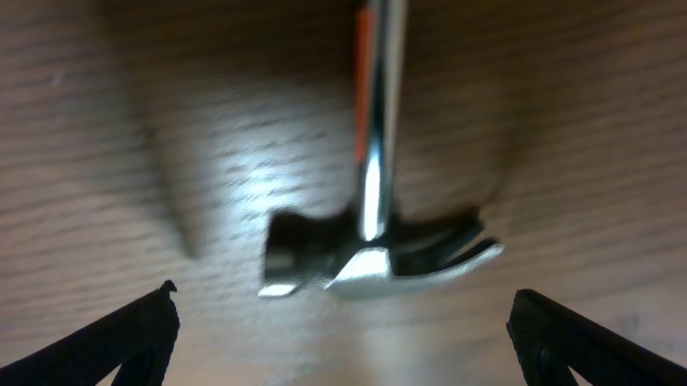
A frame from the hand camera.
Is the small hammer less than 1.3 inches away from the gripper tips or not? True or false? True.
